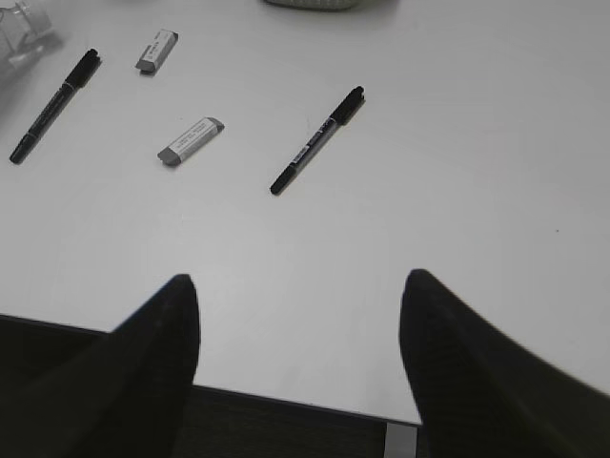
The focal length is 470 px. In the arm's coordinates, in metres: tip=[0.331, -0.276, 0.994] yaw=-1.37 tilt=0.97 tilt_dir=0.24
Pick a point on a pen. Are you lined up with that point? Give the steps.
Pen: at (344, 112)
Spot straight below the gripper: (312, 421)
Gap right in the image ≈ 0.034 m
Gap up in the image ≈ 0.254 m
Image right, in the arm's axes = (cos(yaw), sin(yaw)) = (cos(-1.37), sin(-1.37)) = (0.199, -0.980)
Image up, in the arm's axes = (-sin(yaw), cos(yaw)) = (0.980, 0.199)
Move = gap right × image right + gap up × image up = 0.034 × (0.199, -0.980) + 0.254 × (0.980, 0.199) = (0.256, 0.017) m
New position = tip + move = (0.331, -0.276) + (0.256, 0.017) = (0.587, -0.259) m
Length of the move = √(0.256² + 0.017²) = 0.257 m
Lined up (within 0.02 m)? 0.257 ≥ 0.02, so no
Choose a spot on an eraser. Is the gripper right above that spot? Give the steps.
Eraser: at (153, 57)
Spot straight below the gripper: (312, 421)
Gap right in the image ≈ -0.146 m
Gap up in the image ≈ 0.325 m
Image right, in the arm's axes = (cos(yaw), sin(yaw)) = (cos(-1.37), sin(-1.37)) = (0.199, -0.980)
Image up, in the arm's axes = (-sin(yaw), cos(yaw)) = (0.980, 0.199)
Move = gap right × image right + gap up × image up = -0.146 × (0.199, -0.980) + 0.325 × (0.980, 0.199) = (0.289, 0.208) m
New position = tip + move = (0.331, -0.276) + (0.289, 0.208) = (0.620, -0.068) m
Length of the move = √(0.289² + 0.208²) = 0.356 m
Lined up (within 0.02 m)? 0.356 ≥ 0.02, so no
